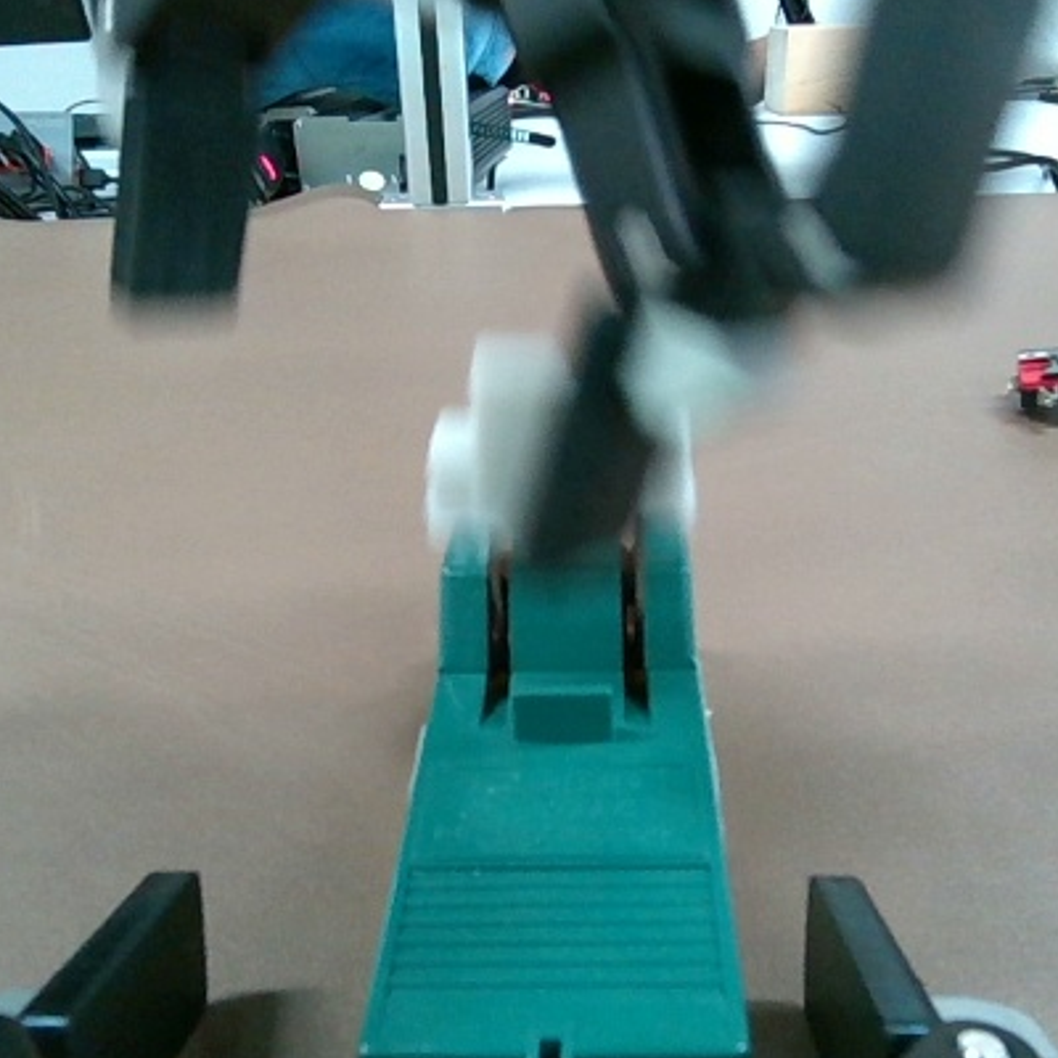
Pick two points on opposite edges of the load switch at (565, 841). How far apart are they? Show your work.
Actual span ≈ 4.2 cm
Edge pixels: (403, 841), (723, 841)
Apparent span = 723 - 403 = 320 px
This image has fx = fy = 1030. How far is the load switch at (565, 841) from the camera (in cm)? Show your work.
Depth = focal length · actual span / apparent span = 1030 · 4.2 / 320 = 13.5 cm
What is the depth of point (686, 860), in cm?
13.0
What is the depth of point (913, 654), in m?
0.225
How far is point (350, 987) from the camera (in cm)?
15.3
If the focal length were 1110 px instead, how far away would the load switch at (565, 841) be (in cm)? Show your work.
Depth = focal length · actual span / apparent span = 1110 · 4.2 / 320 = 14.6 cm
